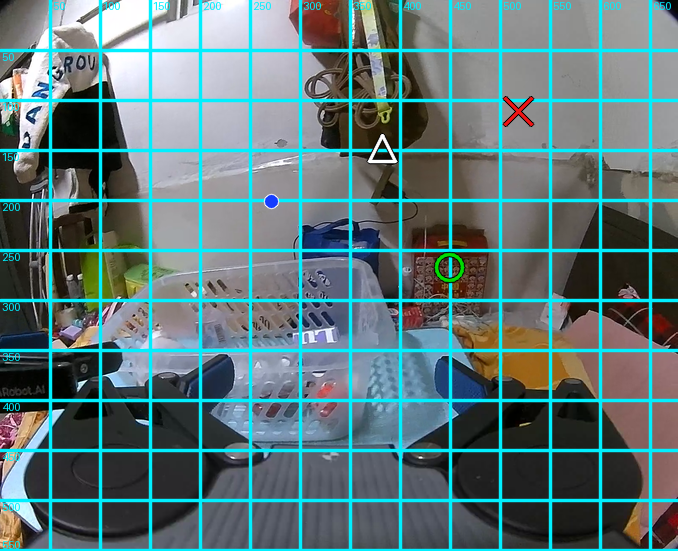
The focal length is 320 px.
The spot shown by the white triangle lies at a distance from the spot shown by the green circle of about 47 cm.
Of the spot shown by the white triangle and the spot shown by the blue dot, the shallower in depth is the spot shown by the white triangle.
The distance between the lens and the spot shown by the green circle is 100 cm.
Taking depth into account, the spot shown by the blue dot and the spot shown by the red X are 91 cm apart.
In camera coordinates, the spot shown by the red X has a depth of 81 cm.
